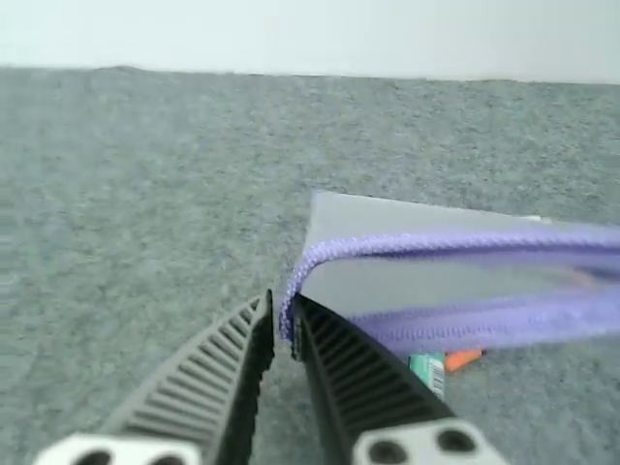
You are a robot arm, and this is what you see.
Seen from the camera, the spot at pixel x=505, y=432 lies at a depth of 244 mm.
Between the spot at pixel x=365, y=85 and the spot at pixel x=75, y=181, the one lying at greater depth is the spot at pixel x=365, y=85.
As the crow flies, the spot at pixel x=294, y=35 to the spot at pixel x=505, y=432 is 398 mm.
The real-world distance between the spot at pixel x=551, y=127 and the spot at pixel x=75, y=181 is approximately 457 mm.
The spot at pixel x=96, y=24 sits 419 mm from the camera.
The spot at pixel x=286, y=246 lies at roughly 319 mm from the camera.
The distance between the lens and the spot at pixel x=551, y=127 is 460 mm.
